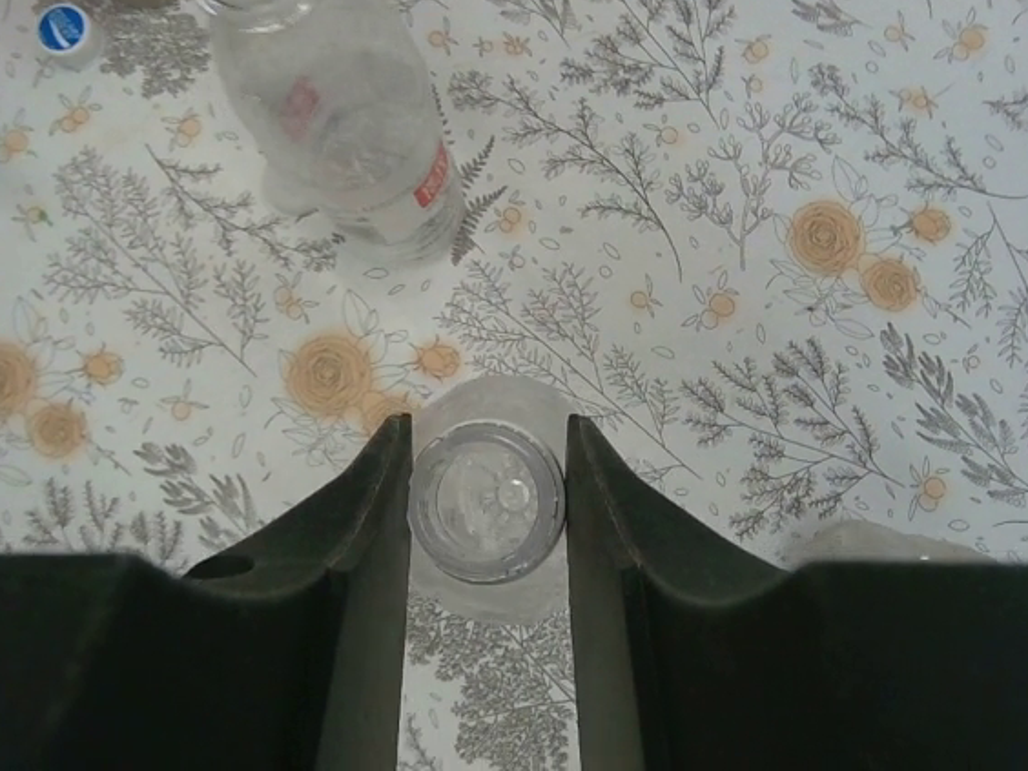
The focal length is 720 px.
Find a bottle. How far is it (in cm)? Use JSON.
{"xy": [321, 64], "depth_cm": 18.7}
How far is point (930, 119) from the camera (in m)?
0.378
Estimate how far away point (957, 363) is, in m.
0.362
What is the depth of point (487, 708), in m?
0.345
